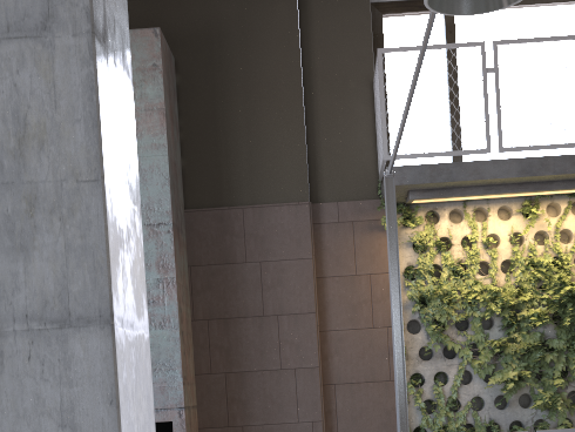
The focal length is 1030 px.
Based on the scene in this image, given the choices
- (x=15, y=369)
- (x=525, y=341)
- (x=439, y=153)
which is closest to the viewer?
(x=15, y=369)

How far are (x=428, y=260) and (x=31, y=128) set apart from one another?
287 inches

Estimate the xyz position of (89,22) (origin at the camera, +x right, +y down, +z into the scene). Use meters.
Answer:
(-0.49, -0.47, 2.71)

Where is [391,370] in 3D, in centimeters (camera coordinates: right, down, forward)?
(97, 142, 952)

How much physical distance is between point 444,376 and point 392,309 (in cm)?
365

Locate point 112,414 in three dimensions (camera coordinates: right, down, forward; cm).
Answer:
(-44, 49, 255)

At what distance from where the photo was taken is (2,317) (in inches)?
103

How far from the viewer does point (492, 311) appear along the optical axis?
31.5ft

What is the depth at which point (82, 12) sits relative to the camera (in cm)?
272

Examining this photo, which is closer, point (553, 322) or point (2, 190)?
point (2, 190)

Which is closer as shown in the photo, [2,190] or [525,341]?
[2,190]

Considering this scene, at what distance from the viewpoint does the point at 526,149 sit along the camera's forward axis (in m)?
8.92

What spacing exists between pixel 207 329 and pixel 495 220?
2903mm

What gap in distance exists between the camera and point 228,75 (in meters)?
9.92

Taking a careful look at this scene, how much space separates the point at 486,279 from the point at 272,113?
2519mm

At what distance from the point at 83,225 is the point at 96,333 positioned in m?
0.27

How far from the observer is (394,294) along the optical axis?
21.1 ft

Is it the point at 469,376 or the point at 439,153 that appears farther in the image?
the point at 469,376

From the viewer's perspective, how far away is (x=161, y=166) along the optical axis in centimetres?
898

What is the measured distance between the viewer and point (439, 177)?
351 inches

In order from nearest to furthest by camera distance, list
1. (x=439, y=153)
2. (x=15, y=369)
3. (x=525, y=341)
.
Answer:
1. (x=15, y=369)
2. (x=439, y=153)
3. (x=525, y=341)

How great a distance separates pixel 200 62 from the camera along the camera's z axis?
9.95m

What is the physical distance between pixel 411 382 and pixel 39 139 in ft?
24.2
